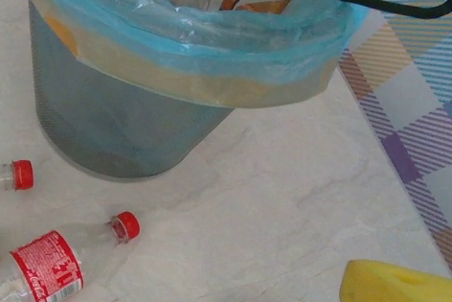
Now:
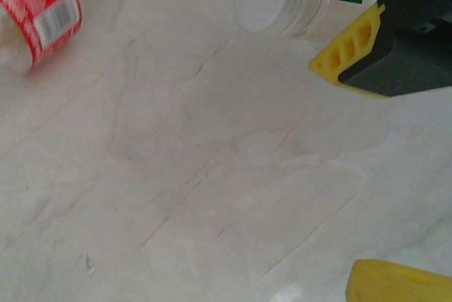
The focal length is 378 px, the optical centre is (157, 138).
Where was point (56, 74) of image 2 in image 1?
out of view
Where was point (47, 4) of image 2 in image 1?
[59, 287]
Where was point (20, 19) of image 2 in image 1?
[38, 297]
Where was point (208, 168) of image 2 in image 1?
out of view
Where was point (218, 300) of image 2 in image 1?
out of view
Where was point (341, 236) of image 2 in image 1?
out of view
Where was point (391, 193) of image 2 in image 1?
out of view
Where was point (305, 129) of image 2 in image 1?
out of view
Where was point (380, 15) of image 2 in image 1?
out of view
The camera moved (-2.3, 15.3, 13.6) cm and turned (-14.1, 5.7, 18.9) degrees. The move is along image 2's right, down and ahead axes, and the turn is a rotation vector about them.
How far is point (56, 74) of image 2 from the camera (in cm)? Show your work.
Match in image 1: out of view, so can't triangulate
Depth ~ 25.6 cm
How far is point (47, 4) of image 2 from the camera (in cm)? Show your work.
Match in image 1: (59, 287)
Lens distortion: small
With the camera's turn undone = (59, 287) rotated by (14.1, -5.7, -18.9) degrees = (64, 219)
Shift in y = 219 - 4 = 215 px
Pixels from centre = 219 - 138 = 81 px
Depth = (focal length * move down - pixels from centre * move ahead) / shift = (378 * 15.3 - 81 * 13.6) / 215 = (5783.4 - 1101.6) / 215 = 4681.8 / 215 = 21.8 cm
